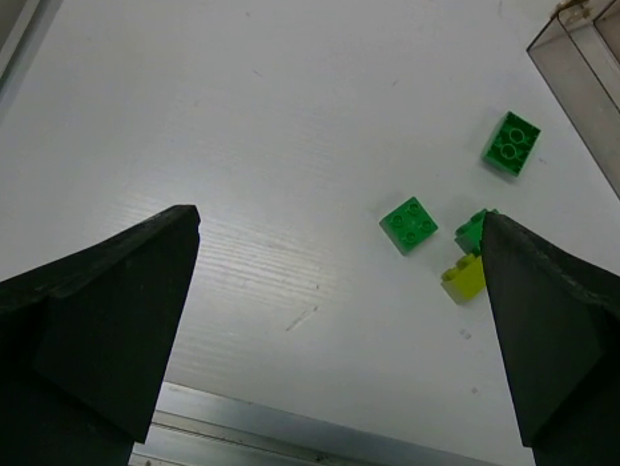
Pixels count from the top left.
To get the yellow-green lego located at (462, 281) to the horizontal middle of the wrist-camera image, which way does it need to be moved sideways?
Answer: Left.
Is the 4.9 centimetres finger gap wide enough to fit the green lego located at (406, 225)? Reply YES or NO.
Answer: YES.
